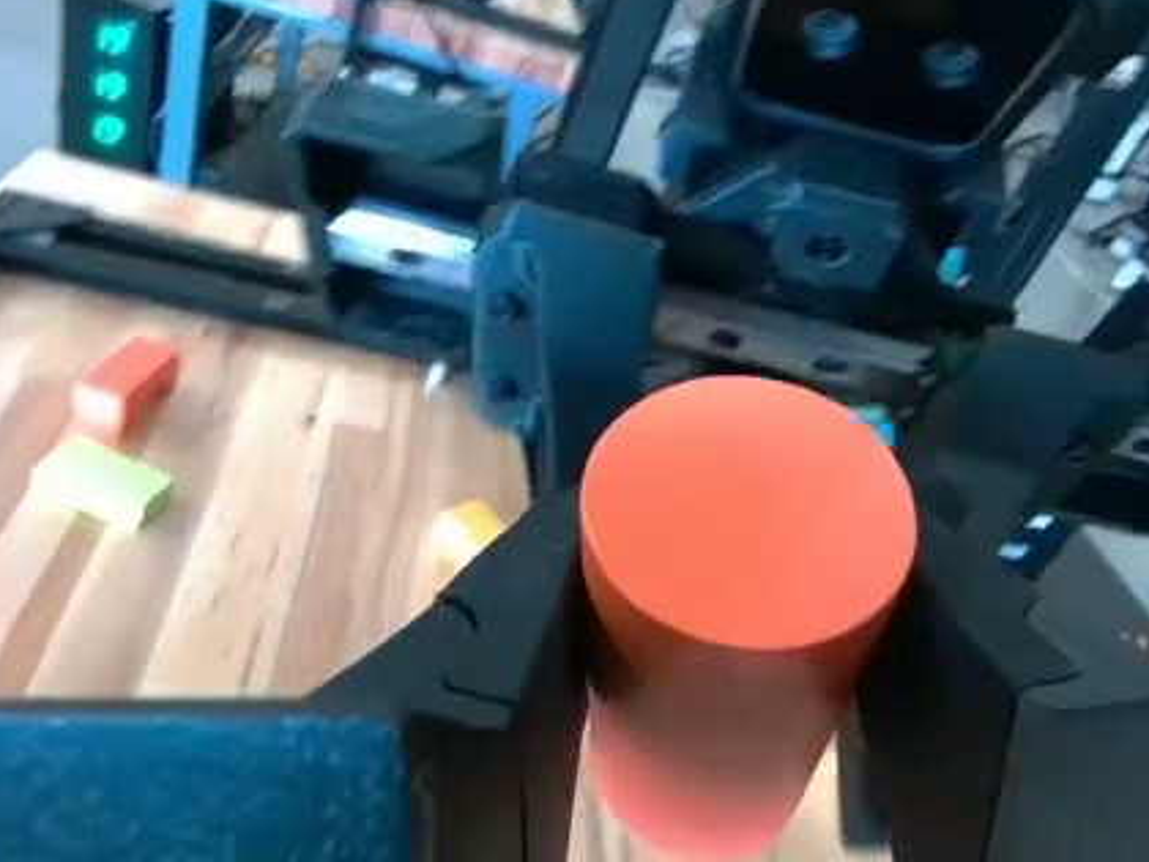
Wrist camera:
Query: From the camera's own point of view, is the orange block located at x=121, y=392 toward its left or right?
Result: left
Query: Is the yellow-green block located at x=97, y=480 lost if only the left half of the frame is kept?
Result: no
